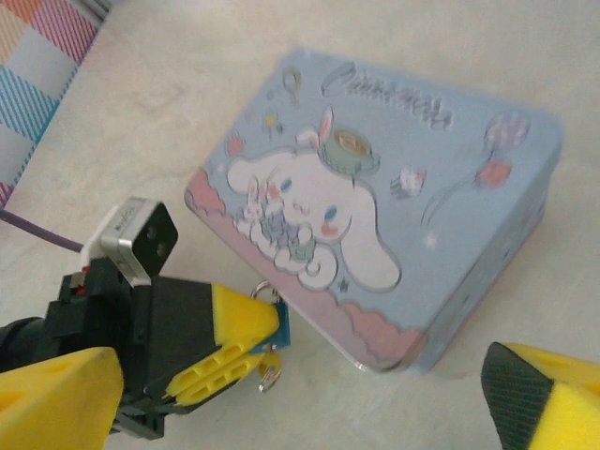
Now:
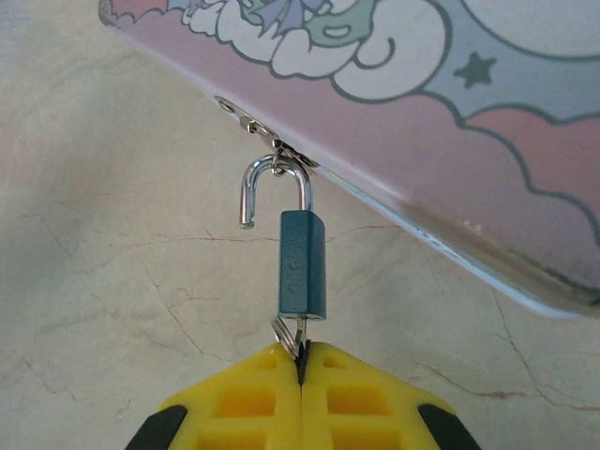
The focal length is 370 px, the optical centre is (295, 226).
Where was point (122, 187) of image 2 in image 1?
[203, 262]
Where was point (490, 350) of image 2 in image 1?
[454, 352]
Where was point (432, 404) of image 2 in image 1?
on the gripper
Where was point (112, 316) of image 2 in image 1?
hidden
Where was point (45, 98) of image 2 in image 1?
[126, 195]
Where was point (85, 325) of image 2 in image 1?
hidden
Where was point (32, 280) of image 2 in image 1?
hidden
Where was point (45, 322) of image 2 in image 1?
hidden
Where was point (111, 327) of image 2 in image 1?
hidden
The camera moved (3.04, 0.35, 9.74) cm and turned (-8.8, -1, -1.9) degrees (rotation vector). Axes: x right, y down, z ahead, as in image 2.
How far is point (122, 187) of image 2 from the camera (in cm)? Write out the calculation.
Same point in image 1: (203, 262)
Lens distortion: small
Corrected for the turn = (203, 262) rotated by (8.8, 1, 1.9) degrees = (210, 202)
Shift in x = 210 - 122 = 88 px
Pixels from centre = 210 - 295 = -85 px
Depth = (focal length * move right - pixels from centre * move ahead) / shift = (370 * 3.04 - (-85) * 9.74) / 88 = (1124.8 - (-827.9)) / 88 = 1952.7 / 88 = 22.2 cm
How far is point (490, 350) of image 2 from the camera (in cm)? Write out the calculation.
Same point in image 1: (454, 352)
Lens distortion: small
Corrected for the turn = (454, 352) rotated by (8.8, 1, 1.9) degrees = (452, 297)
Shift in y = 297 - 350 = -53 px
Pixels from centre = 297 - 226 = 71 px
Depth = (focal length * move down - pixels from centre * move ahead) / shift = (370 * 0.35 - 71 * 9.74) / (-53) = (129.5 - 691.54) / (-53) = -562.04 / (-53) = 10.6 cm
